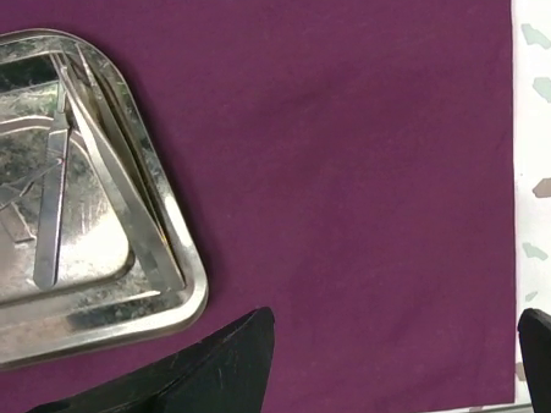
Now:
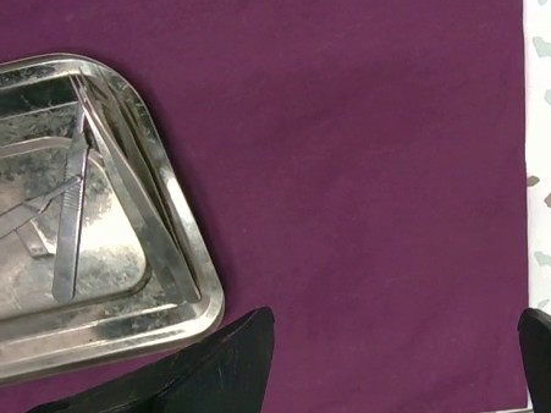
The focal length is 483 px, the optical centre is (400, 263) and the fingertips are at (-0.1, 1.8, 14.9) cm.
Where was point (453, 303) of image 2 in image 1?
[440, 294]
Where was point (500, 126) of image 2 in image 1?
[488, 113]
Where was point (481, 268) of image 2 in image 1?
[469, 258]
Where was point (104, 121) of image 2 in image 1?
[86, 101]
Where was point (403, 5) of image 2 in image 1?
out of view
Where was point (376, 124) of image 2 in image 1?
[363, 109]
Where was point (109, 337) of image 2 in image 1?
[92, 325]
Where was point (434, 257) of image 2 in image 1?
[420, 246]
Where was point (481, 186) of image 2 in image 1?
[469, 174]
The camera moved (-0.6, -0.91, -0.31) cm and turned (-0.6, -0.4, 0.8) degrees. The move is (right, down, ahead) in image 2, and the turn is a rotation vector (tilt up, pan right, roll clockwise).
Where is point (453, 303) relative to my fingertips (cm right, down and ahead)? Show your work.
Match in image 1: (440, 294)
Lens distortion: small
Corrected for the turn = (440, 294) rotated by (0.6, 0.4, -0.8) degrees = (444, 288)
Disparity in y = 288 - 303 = -15 px
Pixels from centre = 288 - 263 = 25 px
Depth = (focal length * move down - pixels from centre * move ahead) / disparity = (483 * (-0.91) - 25 * (-0.31)) / (-15) = (-439.53 - (-7.75)) / (-15) = -431.78 / (-15) = 28.8 cm
Right of the camera = (x - centre x) * depth / focal length = (453 - 400) * 28.8 / 483 = 3.2 cm
Down from the camera = (y - centre y) * depth / focal length = (303 - 263) * 28.8 / 483 = 2.4 cm
From the fingertips = (right, down, depth) - fingertips = (3.2, 2.4, 28.8) - (-0.1, 1.8, 14.9) = (3.3, 0.6, 13.9) cm
Would closing now pinch that exact spot? no
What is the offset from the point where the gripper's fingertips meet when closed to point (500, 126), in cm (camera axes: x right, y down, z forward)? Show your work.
Match in image 1: (488, 113)
Lens distortion: small
Corrected for the turn = (488, 113) rotated by (0.6, 0.4, -0.8) degrees = (490, 106)
Disparity in y = 106 - 126 = -20 px
Pixels from centre = 106 - 263 = -157 px
Depth = (focal length * move down - pixels from centre * move ahead) / disparity = (483 * (-0.91) - (-157) * (-0.31)) / (-20) = (-439.53 - 48.67) / (-20) = -488.2 / (-20) = 24.4 cm
Right of the camera = (x - centre x) * depth / focal length = (500 - 400) * 24.4 / 483 = 5.1 cm
Down from the camera = (y - centre y) * depth / focal length = (126 - 263) * 24.4 / 483 = -6.9 cm
From the fingertips = (right, down, depth) - fingertips = (5.1, -6.9, 24.4) - (-0.1, 1.8, 14.9) = (5.2, -8.7, 9.5) cm
Would closing now pinch that exact spot? no
